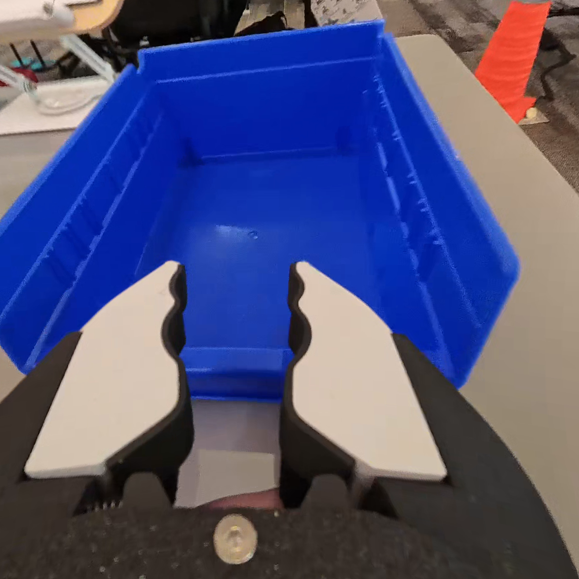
- please estimate depth for pixel (176, 78)
I need it in cm. Answer in JSON.
- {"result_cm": 32.2}
- What's the depth to pixel (453, 419) in cm? Answer in JSON.
- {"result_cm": 7.6}
- Let me know the depth of pixel (100, 321). I need it in cm. Answer in JSON.
- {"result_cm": 8.9}
- Which of these two is further from the camera: pixel (334, 221), pixel (513, 324)? Answer in JSON.
- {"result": "pixel (334, 221)"}
- Tell me how far it is between pixel (100, 321) and pixel (176, 78). I need it in cm. Answer in JSON.
- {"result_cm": 31.7}
- How far away from the viewer does pixel (65, 208) sit in cm? Answer in JSON.
- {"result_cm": 19.3}
